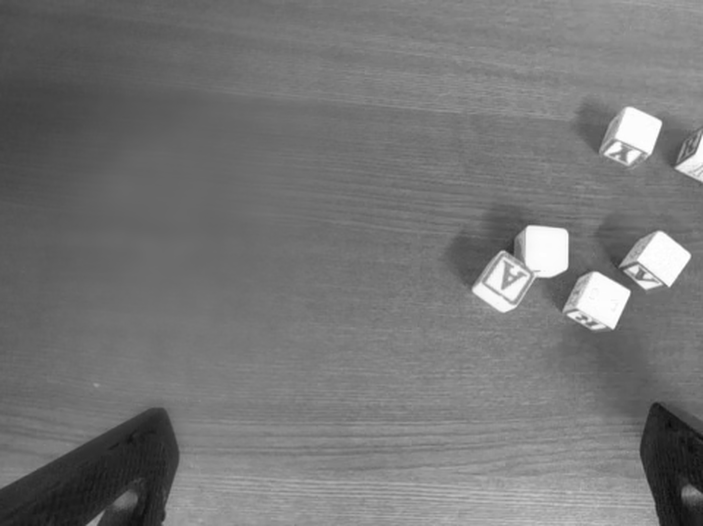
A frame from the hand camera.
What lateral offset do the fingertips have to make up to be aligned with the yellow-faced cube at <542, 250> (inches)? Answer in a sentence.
The sideways correction needed to align the end effector with the yellow-faced cube at <542, 250> is 3.6 inches to the right.
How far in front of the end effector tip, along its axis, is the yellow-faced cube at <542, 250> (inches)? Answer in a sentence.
Moving straight along its axis, the tool tip reaches the level of the yellow-faced cube at <542, 250> after 9.2 inches.
